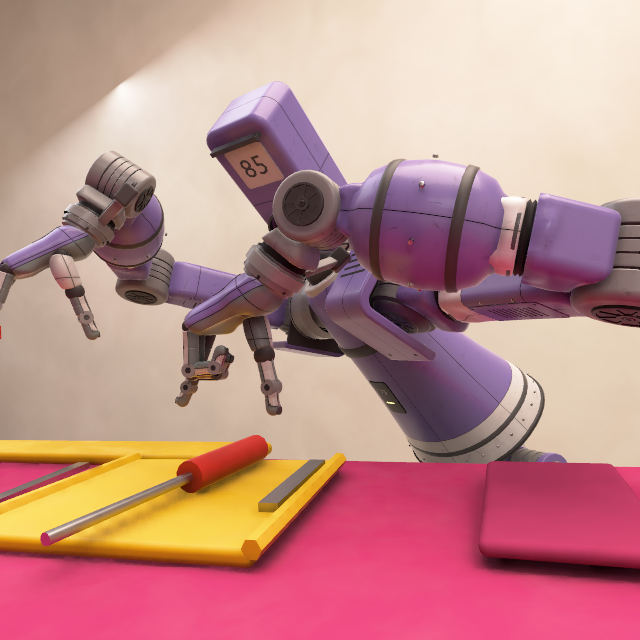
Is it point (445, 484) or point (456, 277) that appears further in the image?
point (445, 484)

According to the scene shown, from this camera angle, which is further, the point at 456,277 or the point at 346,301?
the point at 346,301

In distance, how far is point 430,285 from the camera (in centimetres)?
45.3

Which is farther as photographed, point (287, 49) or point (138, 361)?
point (138, 361)

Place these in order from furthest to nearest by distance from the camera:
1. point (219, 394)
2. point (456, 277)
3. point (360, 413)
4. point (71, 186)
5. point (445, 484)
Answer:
1. point (71, 186)
2. point (219, 394)
3. point (360, 413)
4. point (445, 484)
5. point (456, 277)

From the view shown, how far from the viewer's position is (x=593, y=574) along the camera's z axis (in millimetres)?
328

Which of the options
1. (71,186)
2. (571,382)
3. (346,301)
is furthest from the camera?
(71,186)

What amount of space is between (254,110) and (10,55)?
8.304 feet

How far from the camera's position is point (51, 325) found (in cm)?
242.7

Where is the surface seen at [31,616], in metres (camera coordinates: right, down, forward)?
(-0.178, 0.183, 0.320)

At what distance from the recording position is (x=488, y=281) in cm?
55.0

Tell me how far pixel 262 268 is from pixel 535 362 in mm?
1471

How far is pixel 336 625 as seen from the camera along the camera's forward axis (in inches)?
11.36

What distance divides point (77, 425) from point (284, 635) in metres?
2.377

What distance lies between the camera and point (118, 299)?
230.0 centimetres

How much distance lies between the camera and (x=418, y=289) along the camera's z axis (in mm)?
496

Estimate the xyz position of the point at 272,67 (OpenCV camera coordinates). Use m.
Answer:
(-0.189, -1.006, 2.060)

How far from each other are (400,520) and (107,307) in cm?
214.9

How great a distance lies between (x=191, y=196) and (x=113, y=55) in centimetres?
78.3

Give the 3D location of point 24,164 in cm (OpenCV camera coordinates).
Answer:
(-142.4, -74.9, 249.2)

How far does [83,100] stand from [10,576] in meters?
2.481

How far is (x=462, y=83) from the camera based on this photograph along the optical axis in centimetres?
181.5

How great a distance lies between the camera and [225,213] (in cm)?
212.4
